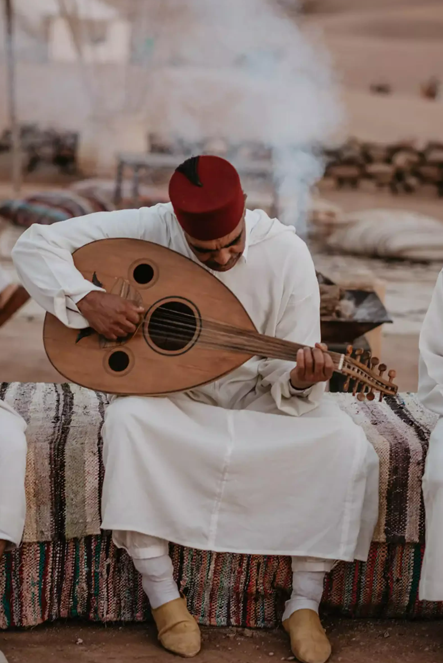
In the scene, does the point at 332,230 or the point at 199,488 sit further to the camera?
the point at 332,230

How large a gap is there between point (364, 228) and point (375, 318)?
11.0 ft

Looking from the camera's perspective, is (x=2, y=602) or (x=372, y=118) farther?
(x=372, y=118)

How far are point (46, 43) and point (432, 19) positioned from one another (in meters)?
3.04

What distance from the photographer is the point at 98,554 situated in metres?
3.43

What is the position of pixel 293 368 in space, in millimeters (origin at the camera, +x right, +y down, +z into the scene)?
(245, 128, 3325)

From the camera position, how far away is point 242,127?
7.74 metres

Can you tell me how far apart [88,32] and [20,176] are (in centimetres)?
124

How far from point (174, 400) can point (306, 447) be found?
491mm

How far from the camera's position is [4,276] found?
582cm

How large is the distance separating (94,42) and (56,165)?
1005 millimetres

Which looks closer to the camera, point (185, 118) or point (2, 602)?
point (2, 602)

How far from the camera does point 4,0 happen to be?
7479 mm

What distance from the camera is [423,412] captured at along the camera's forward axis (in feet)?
12.8

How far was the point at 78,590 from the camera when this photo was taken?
3418 millimetres

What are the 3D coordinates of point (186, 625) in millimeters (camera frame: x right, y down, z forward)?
(-116, 973, 3222)

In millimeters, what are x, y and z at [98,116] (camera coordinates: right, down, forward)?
(-972, -1698, 7691)

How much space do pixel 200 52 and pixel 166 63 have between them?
0.93 feet

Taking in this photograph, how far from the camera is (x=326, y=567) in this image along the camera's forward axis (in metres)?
3.28

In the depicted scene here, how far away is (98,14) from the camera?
7559mm

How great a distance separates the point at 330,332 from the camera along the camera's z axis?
454 cm
